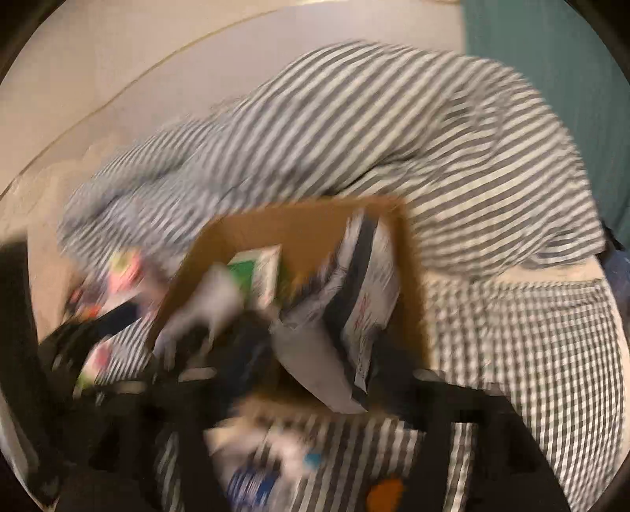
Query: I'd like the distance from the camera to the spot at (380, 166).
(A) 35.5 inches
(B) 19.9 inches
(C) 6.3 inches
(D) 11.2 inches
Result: (D)
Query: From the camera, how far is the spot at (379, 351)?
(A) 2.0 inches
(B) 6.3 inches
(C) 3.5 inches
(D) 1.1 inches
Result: (C)
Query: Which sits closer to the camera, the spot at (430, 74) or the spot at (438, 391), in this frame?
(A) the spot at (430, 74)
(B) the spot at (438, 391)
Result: (B)
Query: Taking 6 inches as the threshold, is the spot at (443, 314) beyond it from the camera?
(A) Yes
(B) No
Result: (A)
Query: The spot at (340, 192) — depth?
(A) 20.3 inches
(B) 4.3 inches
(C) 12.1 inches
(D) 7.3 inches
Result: (C)
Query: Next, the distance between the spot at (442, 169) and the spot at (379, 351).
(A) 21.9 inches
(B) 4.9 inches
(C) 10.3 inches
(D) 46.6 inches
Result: (C)
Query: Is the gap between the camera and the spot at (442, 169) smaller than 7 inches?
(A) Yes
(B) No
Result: (B)
